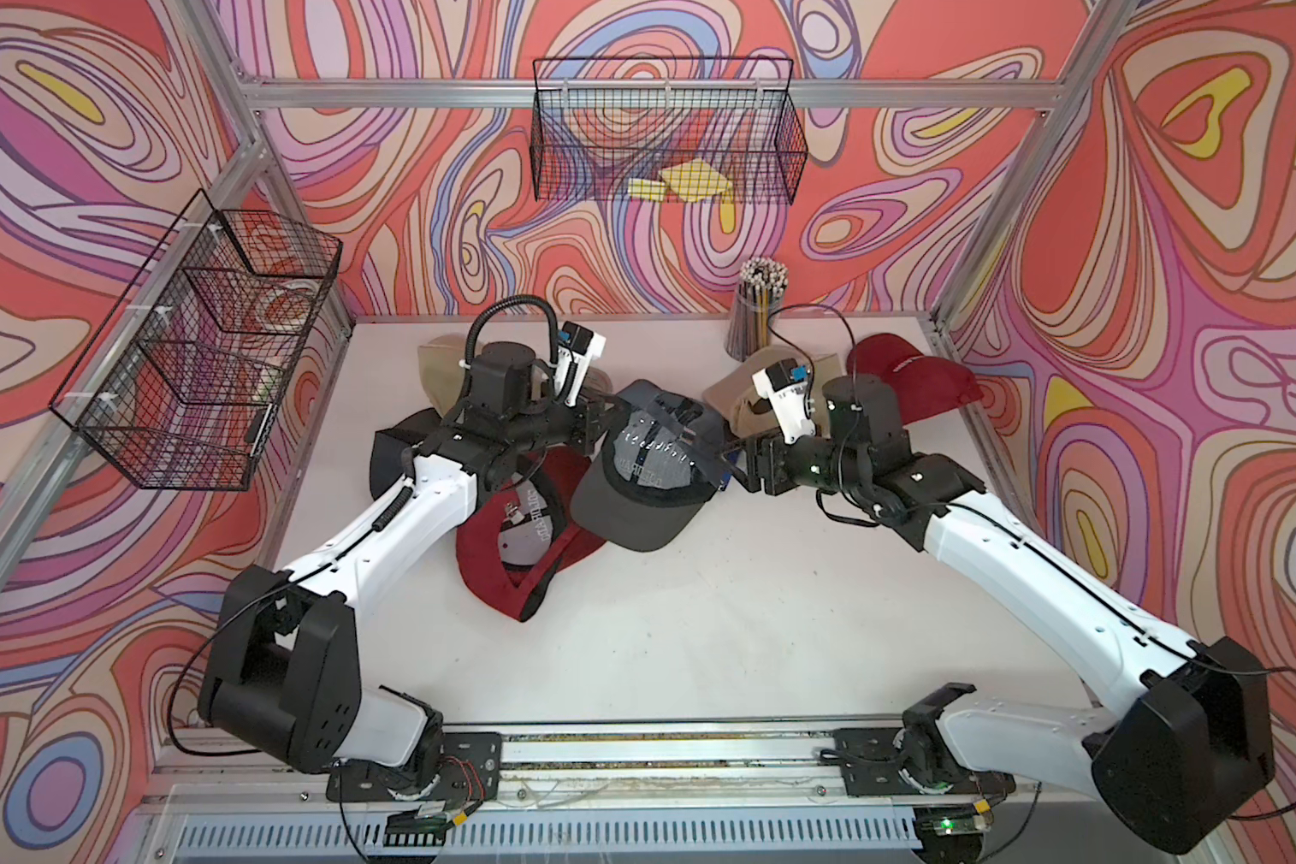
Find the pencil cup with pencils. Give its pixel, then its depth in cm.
(758, 299), 104.6 cm
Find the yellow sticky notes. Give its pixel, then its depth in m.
(691, 179), 0.923 m
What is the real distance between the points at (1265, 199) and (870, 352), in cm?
58.1
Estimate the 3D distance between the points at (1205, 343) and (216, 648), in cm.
100.6
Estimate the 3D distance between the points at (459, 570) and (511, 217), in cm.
60.0
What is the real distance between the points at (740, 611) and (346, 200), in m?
0.910
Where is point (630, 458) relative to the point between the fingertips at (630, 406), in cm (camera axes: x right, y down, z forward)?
0.3, 8.3, 12.5
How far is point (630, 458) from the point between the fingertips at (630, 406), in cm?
15.0
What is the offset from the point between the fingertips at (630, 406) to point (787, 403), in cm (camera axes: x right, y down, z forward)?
17.8, -0.8, -8.8
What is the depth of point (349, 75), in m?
0.907
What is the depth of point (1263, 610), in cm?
65.0
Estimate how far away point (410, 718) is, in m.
0.628
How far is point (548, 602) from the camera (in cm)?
87.8
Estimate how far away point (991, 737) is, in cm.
58.0
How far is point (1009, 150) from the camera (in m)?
1.003
